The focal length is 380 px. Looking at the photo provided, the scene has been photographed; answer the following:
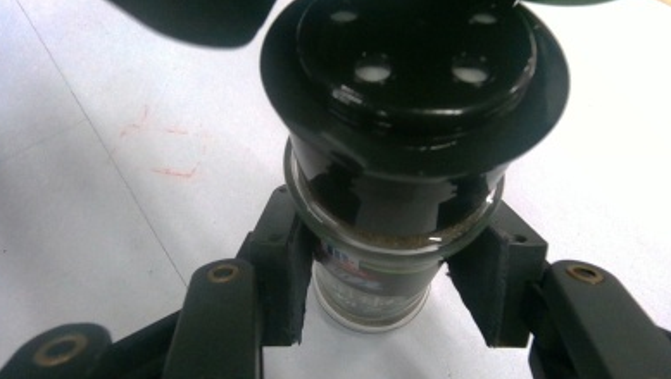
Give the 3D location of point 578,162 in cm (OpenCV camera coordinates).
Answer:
(10.8, -1.2, 16.2)

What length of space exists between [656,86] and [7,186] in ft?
1.013

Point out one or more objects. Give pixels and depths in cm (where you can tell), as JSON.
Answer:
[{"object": "small glass spice jar", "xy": [373, 285]}, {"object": "black shaker cap", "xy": [413, 61], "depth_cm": 4.1}]

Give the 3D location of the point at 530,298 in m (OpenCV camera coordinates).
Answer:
(0.036, 0.020, 0.068)

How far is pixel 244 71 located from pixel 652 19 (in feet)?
0.767

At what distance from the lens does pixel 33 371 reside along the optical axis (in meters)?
0.048

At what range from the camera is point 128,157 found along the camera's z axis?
0.172 metres

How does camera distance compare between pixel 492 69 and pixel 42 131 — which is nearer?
pixel 492 69

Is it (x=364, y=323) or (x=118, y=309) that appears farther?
(x=118, y=309)

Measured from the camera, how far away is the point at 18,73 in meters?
0.204

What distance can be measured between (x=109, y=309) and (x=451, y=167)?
14.3 centimetres

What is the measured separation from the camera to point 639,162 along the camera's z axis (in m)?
0.161

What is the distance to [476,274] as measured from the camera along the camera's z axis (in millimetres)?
80

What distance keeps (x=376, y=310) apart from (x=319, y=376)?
0.154ft

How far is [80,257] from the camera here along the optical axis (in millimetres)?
148

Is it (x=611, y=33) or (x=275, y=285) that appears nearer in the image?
(x=275, y=285)

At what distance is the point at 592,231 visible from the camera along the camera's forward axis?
145 millimetres

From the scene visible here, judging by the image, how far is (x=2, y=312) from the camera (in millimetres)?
138
